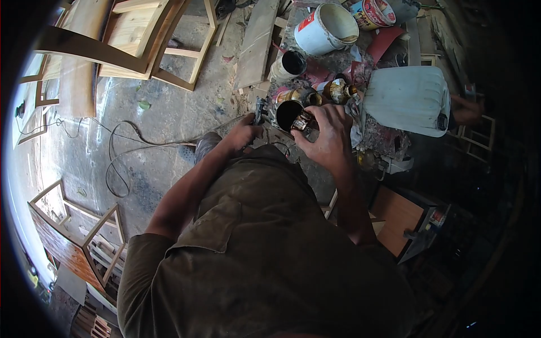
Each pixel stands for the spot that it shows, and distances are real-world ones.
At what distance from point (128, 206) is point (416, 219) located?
3.017 m

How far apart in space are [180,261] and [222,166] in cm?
27.1

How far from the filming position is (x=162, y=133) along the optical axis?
1116mm

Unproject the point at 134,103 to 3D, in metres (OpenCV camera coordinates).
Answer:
(-1.114, -0.520, 0.991)

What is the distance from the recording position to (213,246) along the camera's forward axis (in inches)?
7.20

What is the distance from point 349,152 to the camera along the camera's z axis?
324 mm

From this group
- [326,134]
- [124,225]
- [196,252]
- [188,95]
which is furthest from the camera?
[124,225]

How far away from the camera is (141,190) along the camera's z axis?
118.7 centimetres

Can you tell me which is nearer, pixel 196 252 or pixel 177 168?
pixel 196 252

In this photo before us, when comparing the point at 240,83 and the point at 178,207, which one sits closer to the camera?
the point at 178,207

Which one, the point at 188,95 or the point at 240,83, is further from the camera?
the point at 188,95

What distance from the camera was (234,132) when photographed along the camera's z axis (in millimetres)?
409

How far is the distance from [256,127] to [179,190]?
0.782 feet

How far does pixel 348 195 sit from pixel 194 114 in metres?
1.163

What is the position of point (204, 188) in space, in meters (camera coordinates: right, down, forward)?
(-0.159, 0.047, 0.382)

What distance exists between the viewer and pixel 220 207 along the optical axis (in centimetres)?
27.7

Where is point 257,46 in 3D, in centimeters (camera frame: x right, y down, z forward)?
(-9.3, -72.4, 84.9)

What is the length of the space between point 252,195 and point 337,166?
0.561 feet

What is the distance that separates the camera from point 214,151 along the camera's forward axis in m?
0.384

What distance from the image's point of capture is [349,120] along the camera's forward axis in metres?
0.344

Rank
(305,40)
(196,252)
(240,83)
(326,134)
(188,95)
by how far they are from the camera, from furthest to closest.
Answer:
(188,95)
(240,83)
(305,40)
(326,134)
(196,252)

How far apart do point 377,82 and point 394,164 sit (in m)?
1.136

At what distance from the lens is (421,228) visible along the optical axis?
133.8 cm
